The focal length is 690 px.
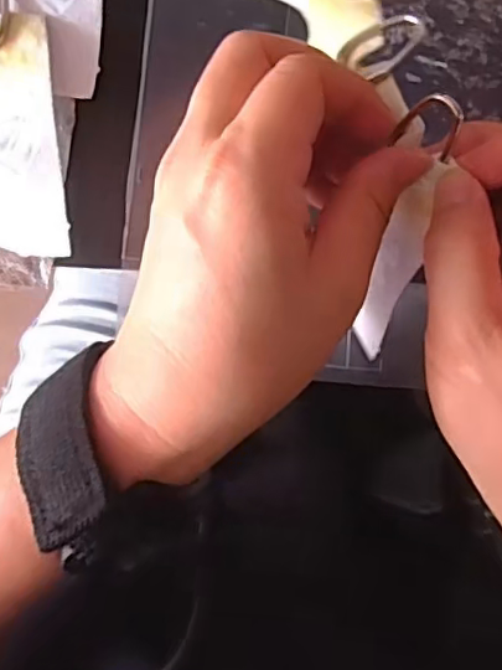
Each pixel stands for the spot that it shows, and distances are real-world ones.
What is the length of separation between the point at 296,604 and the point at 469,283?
15.5 cm

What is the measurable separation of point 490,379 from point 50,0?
8.57 inches

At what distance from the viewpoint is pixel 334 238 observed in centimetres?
19.1

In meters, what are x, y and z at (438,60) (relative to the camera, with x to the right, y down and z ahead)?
(0.079, -0.115, 0.271)

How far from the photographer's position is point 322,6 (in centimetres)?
23.1

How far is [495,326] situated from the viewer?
19.0 centimetres

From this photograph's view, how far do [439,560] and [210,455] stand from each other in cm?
12.8

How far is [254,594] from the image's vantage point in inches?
11.16

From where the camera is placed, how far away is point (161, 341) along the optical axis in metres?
0.184

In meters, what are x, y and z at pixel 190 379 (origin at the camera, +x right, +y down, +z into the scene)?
(-0.015, 0.010, 0.183)

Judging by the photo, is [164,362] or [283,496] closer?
[164,362]

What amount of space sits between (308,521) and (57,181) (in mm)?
165

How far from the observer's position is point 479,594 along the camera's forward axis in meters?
0.273

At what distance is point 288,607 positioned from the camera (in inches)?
11.24

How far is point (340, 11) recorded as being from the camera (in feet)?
0.749

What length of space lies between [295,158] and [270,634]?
190 mm

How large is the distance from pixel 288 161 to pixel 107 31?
0.462ft

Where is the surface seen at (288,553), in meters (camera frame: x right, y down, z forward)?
(0.016, 0.083, 0.287)

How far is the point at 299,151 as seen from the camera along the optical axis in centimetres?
17.4
